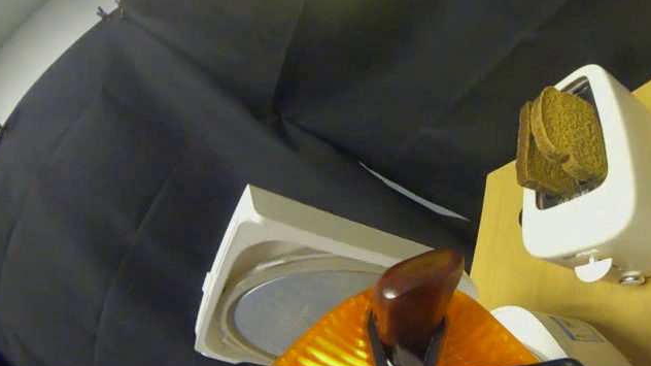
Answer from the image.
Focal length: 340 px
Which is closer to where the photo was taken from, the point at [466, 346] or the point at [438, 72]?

The point at [466, 346].

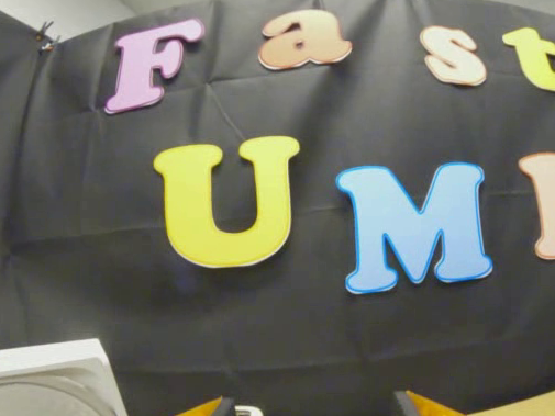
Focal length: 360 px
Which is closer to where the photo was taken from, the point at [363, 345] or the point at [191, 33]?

The point at [363, 345].

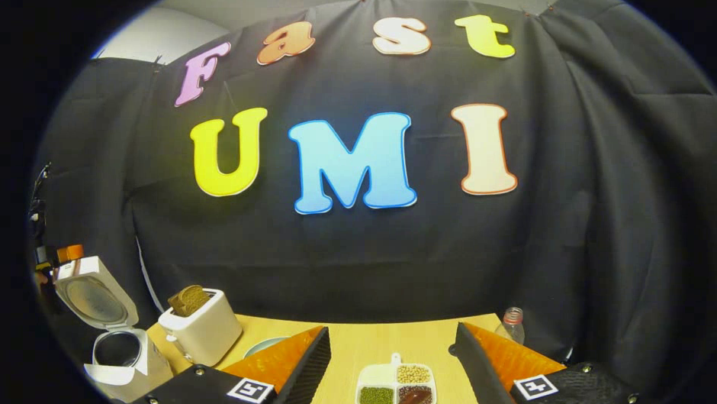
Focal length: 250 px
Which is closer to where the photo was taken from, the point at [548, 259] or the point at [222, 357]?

The point at [222, 357].

